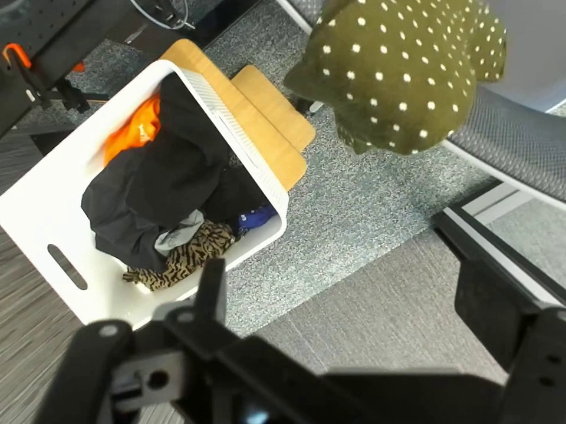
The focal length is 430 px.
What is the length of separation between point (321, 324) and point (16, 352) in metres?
1.018

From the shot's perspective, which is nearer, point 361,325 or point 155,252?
point 155,252

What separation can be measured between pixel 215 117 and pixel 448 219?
3.246ft

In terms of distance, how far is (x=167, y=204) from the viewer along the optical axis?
0.660m

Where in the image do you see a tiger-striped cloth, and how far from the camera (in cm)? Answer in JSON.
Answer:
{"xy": [198, 251], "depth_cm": 73.7}

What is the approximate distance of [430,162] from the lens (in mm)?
1421

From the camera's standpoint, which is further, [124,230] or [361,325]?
[361,325]

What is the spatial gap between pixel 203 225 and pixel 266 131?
191 mm

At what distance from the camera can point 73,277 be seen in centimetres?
73.6

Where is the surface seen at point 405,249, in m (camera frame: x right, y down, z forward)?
(0.418, 0.130, 1.500)

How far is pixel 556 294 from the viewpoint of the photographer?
0.785 m

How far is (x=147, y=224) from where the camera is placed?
2.286 feet

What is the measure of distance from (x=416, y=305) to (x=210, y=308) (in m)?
1.538

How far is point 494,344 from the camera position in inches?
5.40

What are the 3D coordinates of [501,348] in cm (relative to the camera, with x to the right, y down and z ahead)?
(6.6, 4.2, 13.4)

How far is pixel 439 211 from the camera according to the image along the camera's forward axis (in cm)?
145.6

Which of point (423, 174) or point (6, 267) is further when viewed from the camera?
point (423, 174)

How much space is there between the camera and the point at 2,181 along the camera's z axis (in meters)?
1.044
